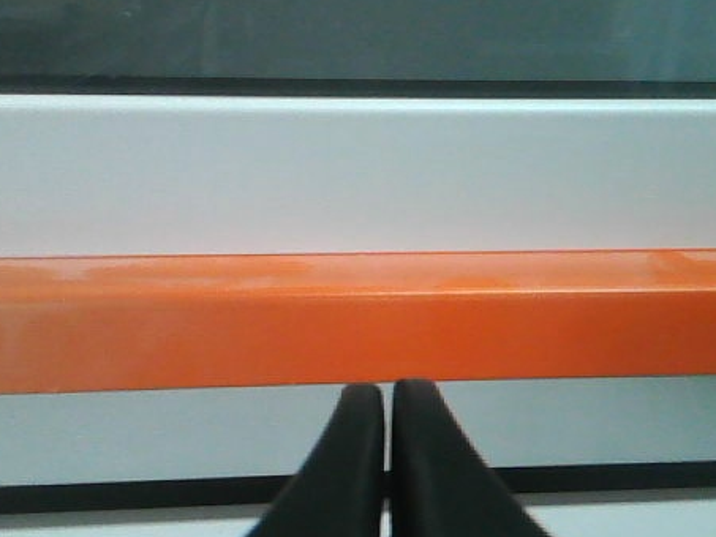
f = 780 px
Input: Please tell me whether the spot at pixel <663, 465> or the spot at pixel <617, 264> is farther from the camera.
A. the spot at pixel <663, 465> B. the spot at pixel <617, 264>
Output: A. the spot at pixel <663, 465>
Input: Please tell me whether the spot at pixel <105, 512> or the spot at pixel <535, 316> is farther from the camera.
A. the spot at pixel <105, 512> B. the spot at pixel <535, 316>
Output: A. the spot at pixel <105, 512>
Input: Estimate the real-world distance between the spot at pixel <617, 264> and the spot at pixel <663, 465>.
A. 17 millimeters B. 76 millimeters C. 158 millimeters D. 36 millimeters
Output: B. 76 millimeters
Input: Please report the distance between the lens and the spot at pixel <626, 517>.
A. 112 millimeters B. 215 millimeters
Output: B. 215 millimeters
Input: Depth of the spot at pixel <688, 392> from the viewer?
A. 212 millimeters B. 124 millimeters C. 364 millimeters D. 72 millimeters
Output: A. 212 millimeters
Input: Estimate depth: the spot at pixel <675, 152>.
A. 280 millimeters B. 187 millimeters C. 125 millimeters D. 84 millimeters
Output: B. 187 millimeters
